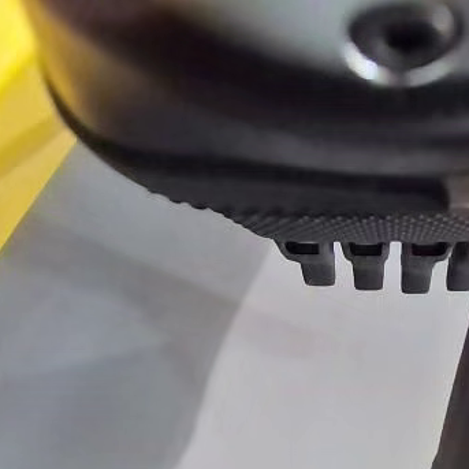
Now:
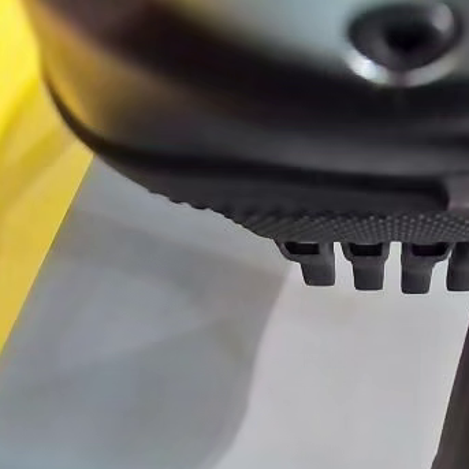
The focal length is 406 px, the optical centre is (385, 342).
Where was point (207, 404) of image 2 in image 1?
[151, 428]
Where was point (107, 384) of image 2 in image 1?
[44, 401]
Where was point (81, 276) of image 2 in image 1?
[30, 285]
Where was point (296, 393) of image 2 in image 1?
[248, 421]
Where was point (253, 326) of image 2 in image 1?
[210, 349]
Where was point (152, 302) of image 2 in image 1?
[104, 317]
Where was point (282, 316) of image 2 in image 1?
[241, 341]
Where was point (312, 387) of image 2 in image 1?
[266, 417]
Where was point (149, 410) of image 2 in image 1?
[88, 431]
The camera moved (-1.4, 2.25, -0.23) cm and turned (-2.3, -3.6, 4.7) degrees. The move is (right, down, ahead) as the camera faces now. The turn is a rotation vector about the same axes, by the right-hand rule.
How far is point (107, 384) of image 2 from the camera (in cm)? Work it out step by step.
In image 1: (44, 401)
Lens distortion: small
With the camera's turn undone = (44, 401) rotated by (2.3, 3.6, -4.7) degrees = (92, 407)
Disparity in y = 407 - 384 = 23 px
Pixels from centre = 407 - 342 = 65 px
Depth = (focal length · move down - pixels from centre · move ahead) / disparity = (406 · 2.25 - 65 · (-0.23)) / 23 = (913.5 - (-14.95)) / 23 = 928.45 / 23 = 40.4 cm
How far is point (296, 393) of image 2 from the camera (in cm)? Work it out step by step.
In image 1: (248, 421)
Lens distortion: small
With the camera's turn undone = (248, 421) rotated by (2.3, 3.6, -4.7) degrees = (283, 413)
Disparity in y = 413 - 393 = 20 px
Pixels from centre = 413 - 342 = 71 px
Depth = (focal length · move down - pixels from centre · move ahead) / disparity = (406 · 2.25 - 71 · (-0.23)) / 20 = (913.5 - (-16.33)) / 20 = 929.83 / 20 = 46.5 cm
